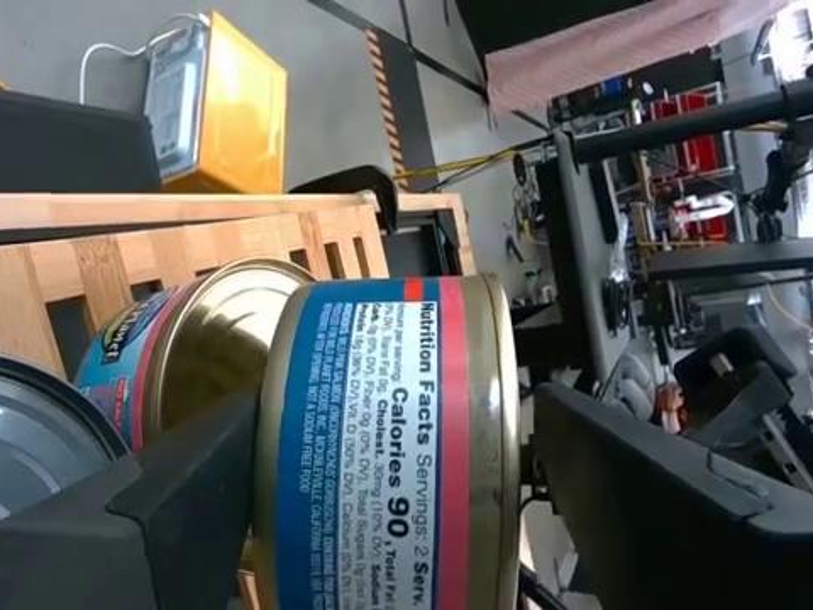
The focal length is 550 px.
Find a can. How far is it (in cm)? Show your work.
Location: (385, 526)
Edges: (258, 443), (517, 443)
Size in the image = 517 - 258 = 259 px
Physical size ≈ 4.3 cm
Distance = focal length × physical size / size in the image = 550 × 4.3 / 259 = 9.1 cm
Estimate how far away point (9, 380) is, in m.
0.10
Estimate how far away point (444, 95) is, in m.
3.17
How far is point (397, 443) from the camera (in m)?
0.09
